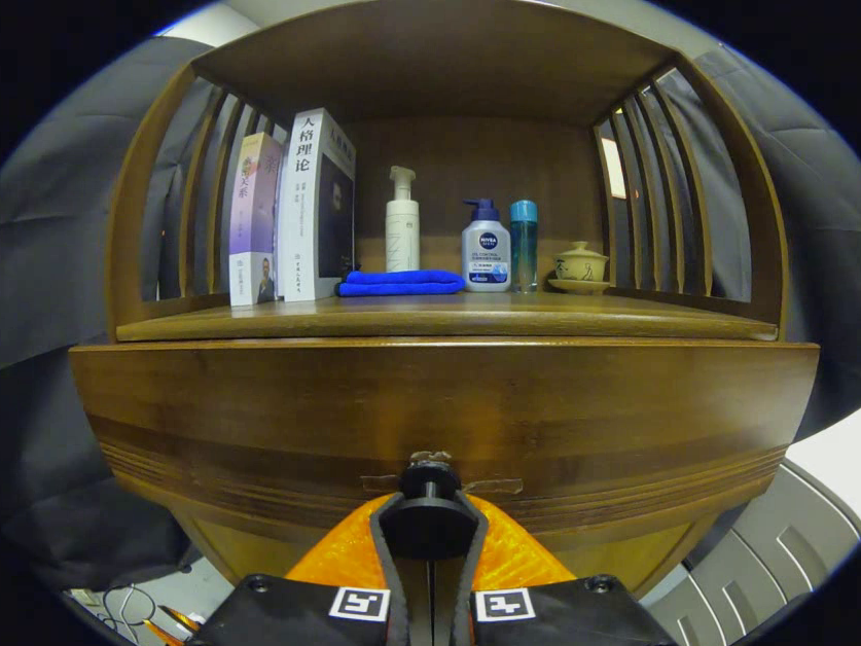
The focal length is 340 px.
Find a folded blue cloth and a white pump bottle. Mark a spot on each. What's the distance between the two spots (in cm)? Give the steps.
Folded blue cloth: pixel (400, 283), depth ~ 35.0 cm
White pump bottle: pixel (401, 225), depth ~ 38.1 cm
Gap in the image plane ~ 9.7 cm
Depth gap = 38.1 - 35.0 = 3.1 cm
Distance = sqrt(gap in the image plane**2 + depth gap**2) = sqrt(9.7**2 + 3.1**2) = 10.2 cm
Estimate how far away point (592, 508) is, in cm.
15.9
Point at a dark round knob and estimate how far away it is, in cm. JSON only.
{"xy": [429, 480], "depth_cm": 14.0}
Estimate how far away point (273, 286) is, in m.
0.35
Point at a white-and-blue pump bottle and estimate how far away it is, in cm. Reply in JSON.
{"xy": [486, 251], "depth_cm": 38.4}
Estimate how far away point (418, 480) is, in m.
0.14
